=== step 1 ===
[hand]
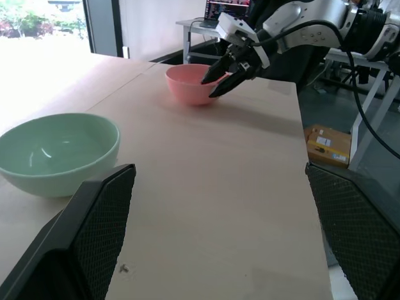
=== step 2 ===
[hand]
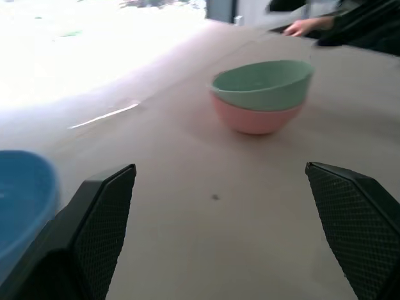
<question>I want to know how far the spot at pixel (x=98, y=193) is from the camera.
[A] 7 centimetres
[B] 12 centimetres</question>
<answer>[A] 7 centimetres</answer>
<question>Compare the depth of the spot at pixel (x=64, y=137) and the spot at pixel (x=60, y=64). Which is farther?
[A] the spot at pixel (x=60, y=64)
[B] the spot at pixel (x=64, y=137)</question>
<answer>[A] the spot at pixel (x=60, y=64)</answer>
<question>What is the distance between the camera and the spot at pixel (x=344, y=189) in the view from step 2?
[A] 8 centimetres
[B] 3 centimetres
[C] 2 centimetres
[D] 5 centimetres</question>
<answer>[A] 8 centimetres</answer>
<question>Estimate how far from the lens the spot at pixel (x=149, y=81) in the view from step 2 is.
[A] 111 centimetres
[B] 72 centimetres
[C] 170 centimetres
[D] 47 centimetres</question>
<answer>[D] 47 centimetres</answer>
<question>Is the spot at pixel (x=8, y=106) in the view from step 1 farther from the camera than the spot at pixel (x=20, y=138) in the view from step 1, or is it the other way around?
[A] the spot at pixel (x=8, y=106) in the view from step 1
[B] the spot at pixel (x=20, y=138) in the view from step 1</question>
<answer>[A] the spot at pixel (x=8, y=106) in the view from step 1</answer>
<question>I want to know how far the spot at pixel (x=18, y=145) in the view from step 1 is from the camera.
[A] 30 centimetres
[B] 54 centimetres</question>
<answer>[A] 30 centimetres</answer>
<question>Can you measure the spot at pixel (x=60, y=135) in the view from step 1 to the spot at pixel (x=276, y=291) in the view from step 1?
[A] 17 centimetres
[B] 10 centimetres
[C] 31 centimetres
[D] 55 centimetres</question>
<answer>[C] 31 centimetres</answer>
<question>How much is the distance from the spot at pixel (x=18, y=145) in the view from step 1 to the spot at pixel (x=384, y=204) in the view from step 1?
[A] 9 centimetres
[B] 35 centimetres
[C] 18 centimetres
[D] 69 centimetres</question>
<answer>[B] 35 centimetres</answer>
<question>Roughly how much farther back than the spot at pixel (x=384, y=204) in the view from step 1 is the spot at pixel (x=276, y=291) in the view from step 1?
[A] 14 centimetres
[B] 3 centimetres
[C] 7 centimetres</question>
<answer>[A] 14 centimetres</answer>
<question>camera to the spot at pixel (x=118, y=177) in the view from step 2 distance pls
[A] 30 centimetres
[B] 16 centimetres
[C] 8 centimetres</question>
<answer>[C] 8 centimetres</answer>
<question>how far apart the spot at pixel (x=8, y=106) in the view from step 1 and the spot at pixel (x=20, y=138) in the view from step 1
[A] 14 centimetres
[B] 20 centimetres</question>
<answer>[B] 20 centimetres</answer>
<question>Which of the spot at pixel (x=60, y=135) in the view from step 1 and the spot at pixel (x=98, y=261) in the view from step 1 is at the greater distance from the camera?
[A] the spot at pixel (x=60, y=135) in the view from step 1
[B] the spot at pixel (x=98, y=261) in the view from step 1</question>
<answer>[A] the spot at pixel (x=60, y=135) in the view from step 1</answer>
